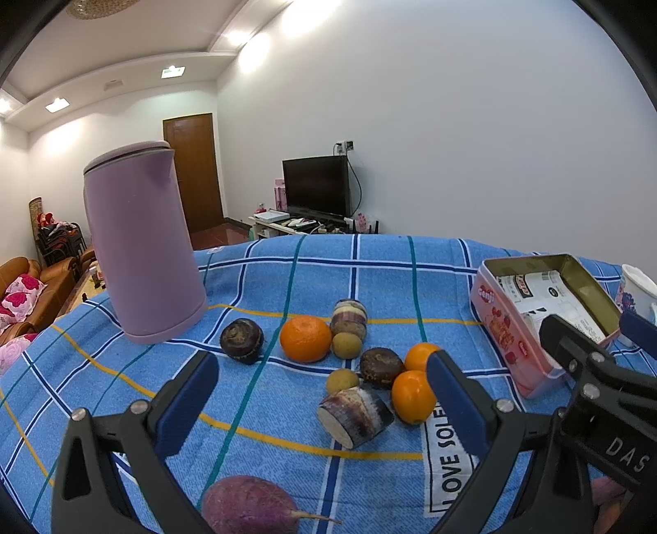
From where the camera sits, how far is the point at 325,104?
164.9cm

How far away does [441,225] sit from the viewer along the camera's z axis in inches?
52.10

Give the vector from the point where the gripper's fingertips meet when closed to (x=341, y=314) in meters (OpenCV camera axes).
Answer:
(0.020, -0.002, 0.115)

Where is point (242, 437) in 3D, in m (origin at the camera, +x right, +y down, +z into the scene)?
(-0.058, 0.115, 0.154)

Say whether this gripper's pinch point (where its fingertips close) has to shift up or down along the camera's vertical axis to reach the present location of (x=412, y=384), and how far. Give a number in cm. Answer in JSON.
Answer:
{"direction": "down", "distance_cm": 3.8}

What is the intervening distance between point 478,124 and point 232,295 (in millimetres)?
1362

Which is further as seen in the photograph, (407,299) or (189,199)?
(189,199)

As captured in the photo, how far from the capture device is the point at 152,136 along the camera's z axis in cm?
289.7

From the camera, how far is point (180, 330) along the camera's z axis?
273 millimetres

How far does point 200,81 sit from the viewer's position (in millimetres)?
2948

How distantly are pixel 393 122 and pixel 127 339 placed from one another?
5.419 ft

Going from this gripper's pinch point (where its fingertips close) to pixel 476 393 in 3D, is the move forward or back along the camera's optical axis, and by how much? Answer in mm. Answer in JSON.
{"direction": "back", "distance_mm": 62}

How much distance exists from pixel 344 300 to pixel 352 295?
0.05 m

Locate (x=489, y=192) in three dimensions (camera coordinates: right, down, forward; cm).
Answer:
(86.3, -45.4, 102.2)

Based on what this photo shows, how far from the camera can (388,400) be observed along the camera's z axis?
0.595 ft

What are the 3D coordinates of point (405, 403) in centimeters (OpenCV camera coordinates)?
(5.8, 8.4, 15.3)

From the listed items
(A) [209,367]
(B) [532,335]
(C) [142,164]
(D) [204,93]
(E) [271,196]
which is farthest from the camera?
(D) [204,93]

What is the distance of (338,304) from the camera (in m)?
0.26

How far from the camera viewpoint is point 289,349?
22.1cm

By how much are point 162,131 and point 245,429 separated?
4.58m

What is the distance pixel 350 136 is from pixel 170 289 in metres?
1.76

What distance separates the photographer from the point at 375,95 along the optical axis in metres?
1.29

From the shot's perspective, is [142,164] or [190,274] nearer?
[142,164]

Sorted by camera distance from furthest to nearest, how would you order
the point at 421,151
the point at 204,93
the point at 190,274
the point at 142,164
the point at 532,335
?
the point at 204,93
the point at 421,151
the point at 190,274
the point at 142,164
the point at 532,335

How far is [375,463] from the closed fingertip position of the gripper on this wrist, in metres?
0.09

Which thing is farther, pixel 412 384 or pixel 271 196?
pixel 271 196

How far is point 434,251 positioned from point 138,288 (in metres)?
0.38
